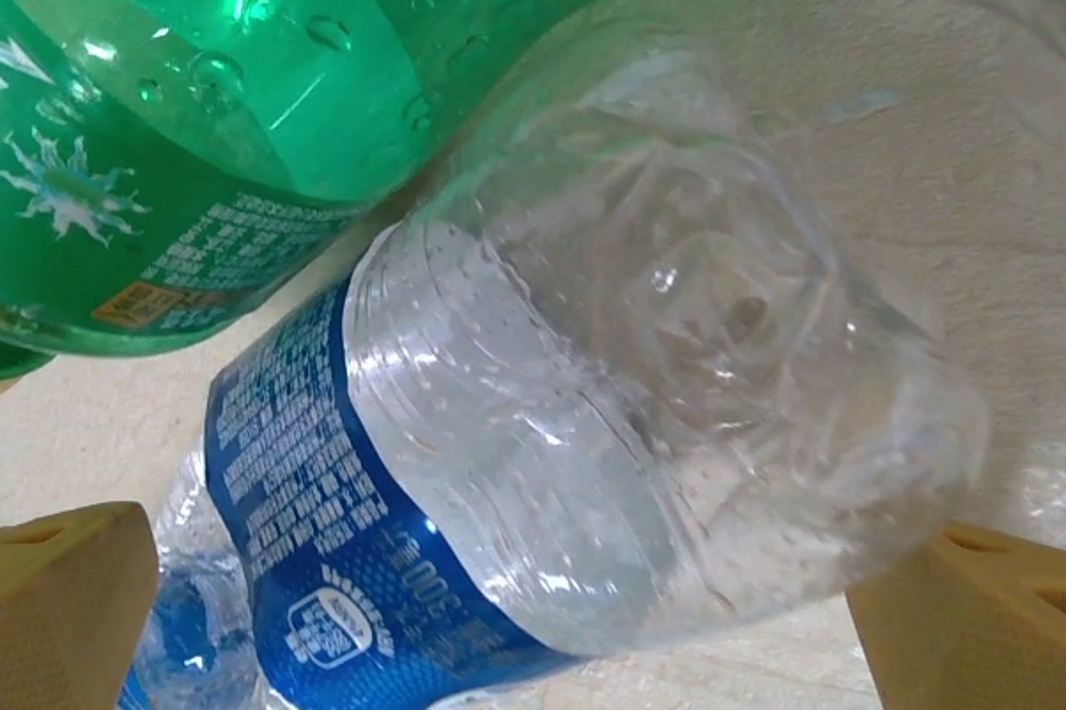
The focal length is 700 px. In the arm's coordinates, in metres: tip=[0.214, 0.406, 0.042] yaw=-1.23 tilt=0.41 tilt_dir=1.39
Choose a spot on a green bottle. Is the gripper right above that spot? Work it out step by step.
Green bottle: at (254, 78)
Spot straight below the gripper: (500, 537)
Offset right in the image ~ -0.015 m
Offset up in the image ~ 0.059 m
Image right, in the arm's axes = (cos(yaw), sin(yaw)) = (cos(-1.23), sin(-1.23)) = (0.334, -0.942)
Image up, in the arm's axes = (-sin(yaw), cos(yaw)) = (0.942, 0.334)
Move = offset right * image right + offset up * image up = -0.015 * (0.334, -0.942) + 0.059 * (0.942, 0.334) = (0.051, 0.034) m
Target = tip + move = (0.214, 0.406) + (0.051, 0.034) = (0.265, 0.440) m
Distance to move = sqrt(0.051**2 + 0.034**2) = 0.061 m
Lined up (within 0.02 m)? 0.061 >= 0.02, so no
